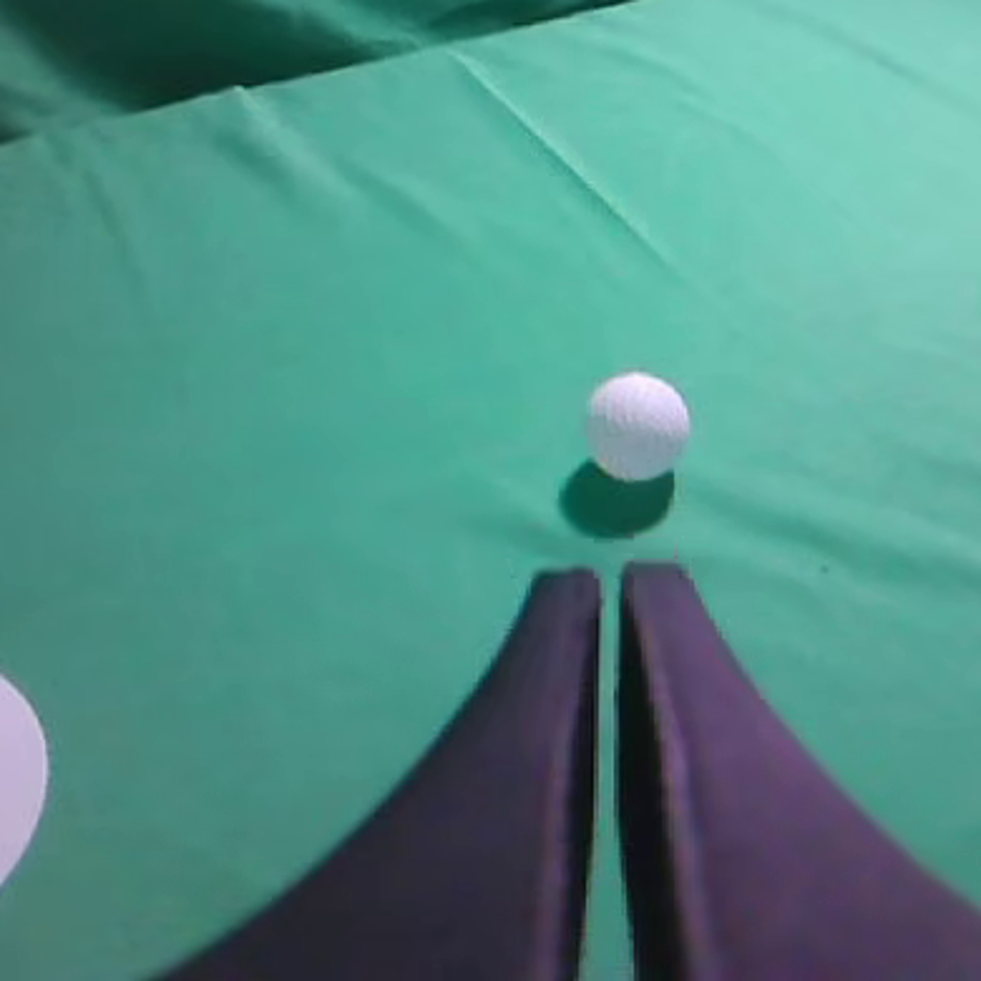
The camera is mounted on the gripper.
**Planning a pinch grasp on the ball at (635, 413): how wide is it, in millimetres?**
37

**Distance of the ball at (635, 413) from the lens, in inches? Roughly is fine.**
18

